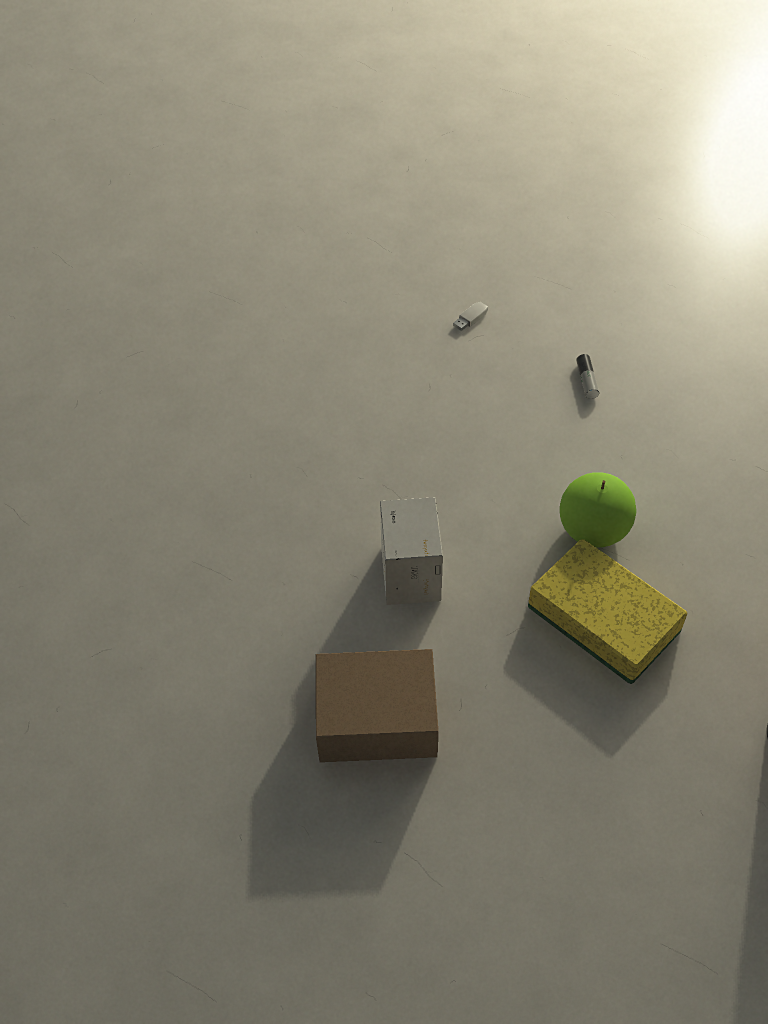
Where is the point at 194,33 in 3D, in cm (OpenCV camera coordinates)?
(-26.0, -65.6, 156.8)

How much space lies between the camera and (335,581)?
1027mm

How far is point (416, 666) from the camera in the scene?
3.019 ft

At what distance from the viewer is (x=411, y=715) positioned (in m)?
0.89

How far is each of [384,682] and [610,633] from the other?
19.6 centimetres

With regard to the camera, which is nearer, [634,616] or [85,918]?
[85,918]

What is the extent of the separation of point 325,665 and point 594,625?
0.23m

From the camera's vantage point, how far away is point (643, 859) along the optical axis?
871mm

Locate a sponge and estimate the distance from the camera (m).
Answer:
(606, 610), 0.968 m

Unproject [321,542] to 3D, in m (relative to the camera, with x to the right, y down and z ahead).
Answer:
(-0.058, 0.028, 1.053)

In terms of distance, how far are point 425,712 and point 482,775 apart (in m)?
0.07

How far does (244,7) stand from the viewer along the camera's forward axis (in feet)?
5.27

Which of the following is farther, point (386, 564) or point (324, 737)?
point (386, 564)

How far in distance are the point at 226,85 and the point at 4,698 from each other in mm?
896

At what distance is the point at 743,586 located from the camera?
3.334 ft

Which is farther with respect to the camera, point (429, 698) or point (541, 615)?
point (541, 615)

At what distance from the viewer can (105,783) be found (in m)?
0.92

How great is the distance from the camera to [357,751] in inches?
35.77
